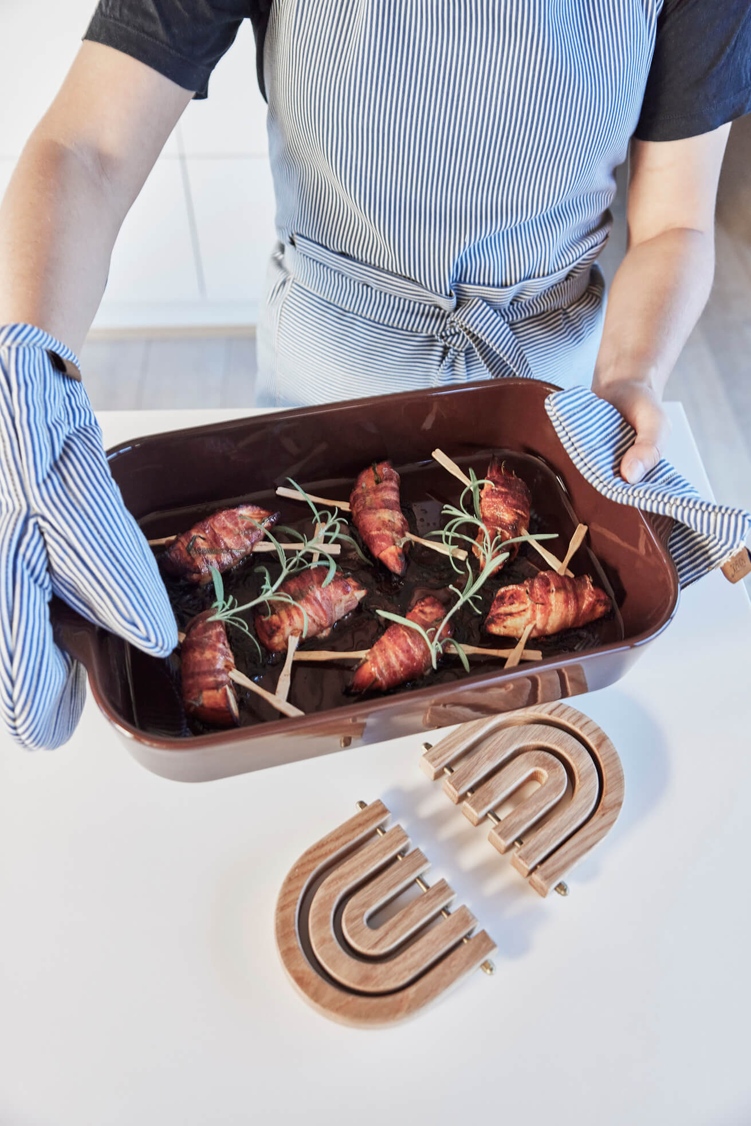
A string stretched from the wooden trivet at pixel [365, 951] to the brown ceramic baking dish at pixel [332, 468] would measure 333 mm.
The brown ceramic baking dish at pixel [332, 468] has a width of 221 mm.
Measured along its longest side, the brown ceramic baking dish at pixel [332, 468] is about 407 mm.
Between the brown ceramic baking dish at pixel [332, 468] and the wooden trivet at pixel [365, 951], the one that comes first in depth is the wooden trivet.
